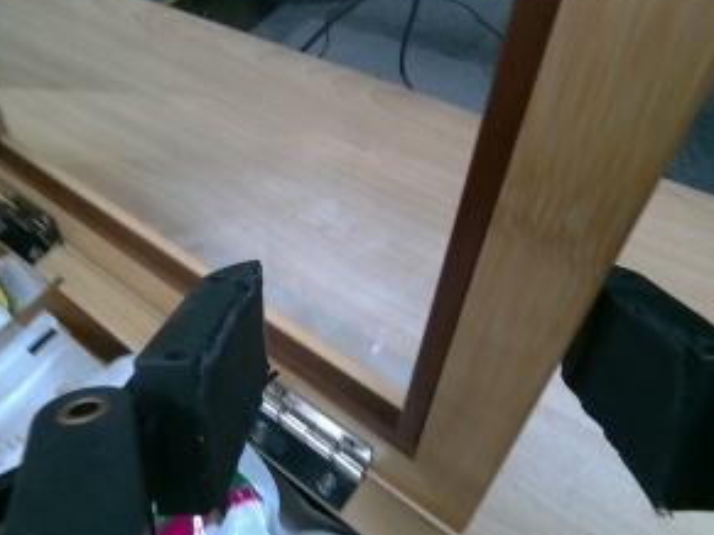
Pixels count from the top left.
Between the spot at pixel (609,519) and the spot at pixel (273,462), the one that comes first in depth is the spot at pixel (273,462).
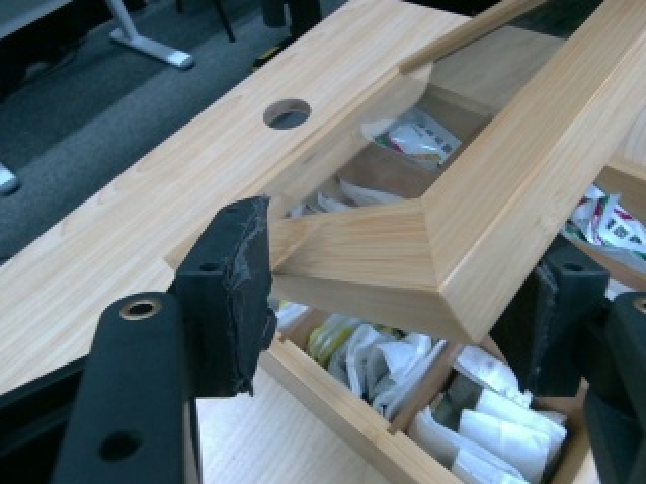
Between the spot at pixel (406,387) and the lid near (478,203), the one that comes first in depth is the lid near (478,203).
